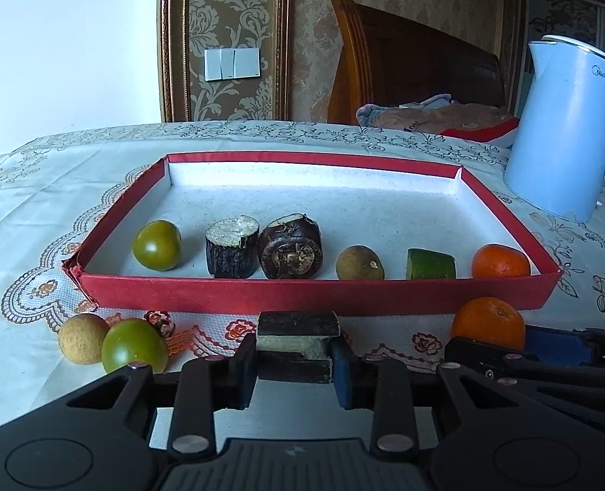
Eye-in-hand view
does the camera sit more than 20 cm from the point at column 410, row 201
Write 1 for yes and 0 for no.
1
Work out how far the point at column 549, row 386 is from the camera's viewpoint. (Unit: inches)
About 3.5 in
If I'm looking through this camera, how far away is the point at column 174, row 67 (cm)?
About 75.9 cm
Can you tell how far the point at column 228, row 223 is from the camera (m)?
About 0.225 m
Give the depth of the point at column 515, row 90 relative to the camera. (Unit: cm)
About 263.6 cm
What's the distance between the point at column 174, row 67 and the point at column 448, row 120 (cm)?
About 96.8 cm
